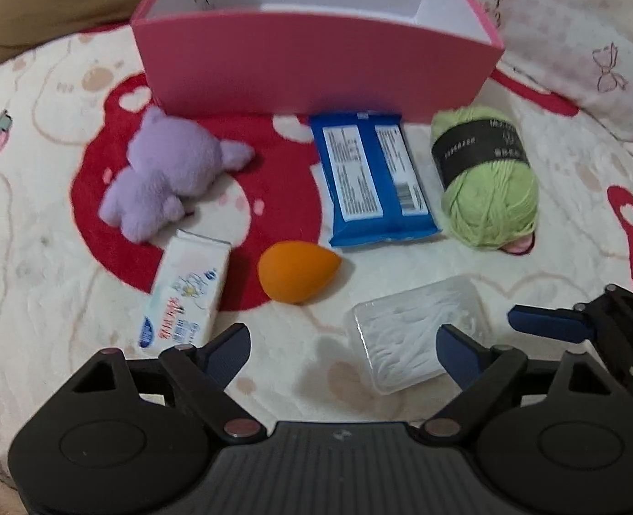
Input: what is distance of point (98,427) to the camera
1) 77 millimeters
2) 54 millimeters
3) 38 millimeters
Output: 2)
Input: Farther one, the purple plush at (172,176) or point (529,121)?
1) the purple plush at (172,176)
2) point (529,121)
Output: 2)
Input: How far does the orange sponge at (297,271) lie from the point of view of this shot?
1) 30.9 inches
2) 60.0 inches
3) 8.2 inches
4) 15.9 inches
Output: 3)
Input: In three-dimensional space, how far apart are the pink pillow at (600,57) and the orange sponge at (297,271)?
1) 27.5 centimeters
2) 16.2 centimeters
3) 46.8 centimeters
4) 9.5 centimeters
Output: 3)
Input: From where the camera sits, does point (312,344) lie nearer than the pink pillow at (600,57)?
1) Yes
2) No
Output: 1)
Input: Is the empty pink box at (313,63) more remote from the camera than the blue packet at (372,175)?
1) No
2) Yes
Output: 1)
